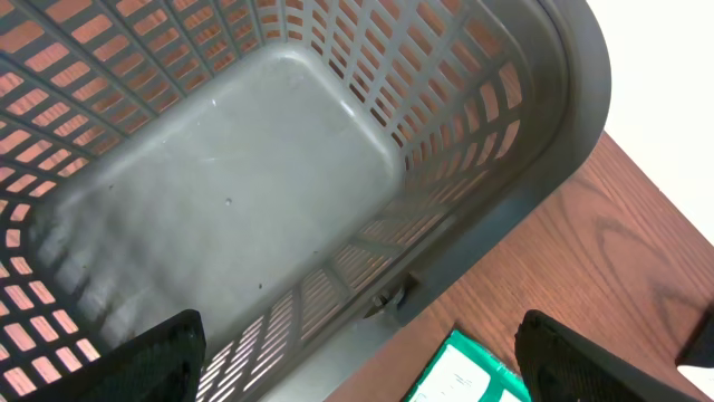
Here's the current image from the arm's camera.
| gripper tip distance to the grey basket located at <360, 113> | 36.0 centimetres |
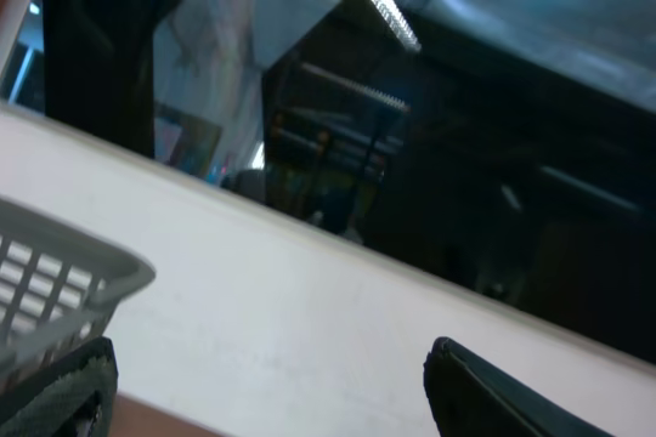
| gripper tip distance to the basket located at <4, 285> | 43.9 centimetres |
